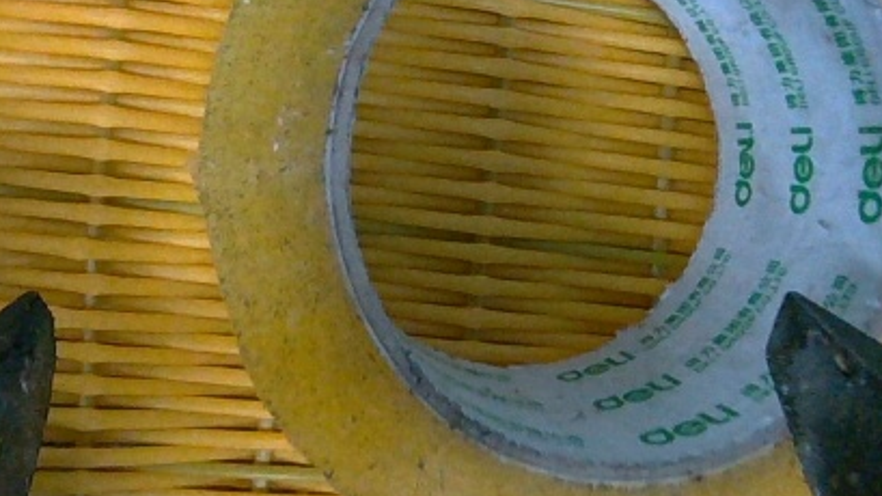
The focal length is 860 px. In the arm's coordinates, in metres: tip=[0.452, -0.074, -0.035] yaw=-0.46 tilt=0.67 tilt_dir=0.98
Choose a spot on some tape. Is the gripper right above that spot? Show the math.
Tape: at (277, 188)
Spot straight below the gripper: (405, 322)
Gap right in the picture ≈ -0.017 m
Gap up in the picture ≈ 0.016 m
Picture right, in the arm's axes = (cos(yaw), sin(yaw)) = (cos(-0.46), sin(-0.46)) = (0.896, -0.444)
Picture up, in the arm's axes = (-sin(yaw), cos(yaw)) = (0.444, 0.896)
Move = gap right * picture right + gap up * picture up = -0.017 * (0.896, -0.444) + 0.016 * (0.444, 0.896) = (-0.008, 0.022) m
Target = tip + move = (0.452, -0.074) + (-0.008, 0.022) = (0.444, -0.052) m
Distance to move = sqrt((-0.008)^2 + 0.022^2) = 0.023 m
Lined up (within 0.02 m)? 0.023 >= 0.02, so no
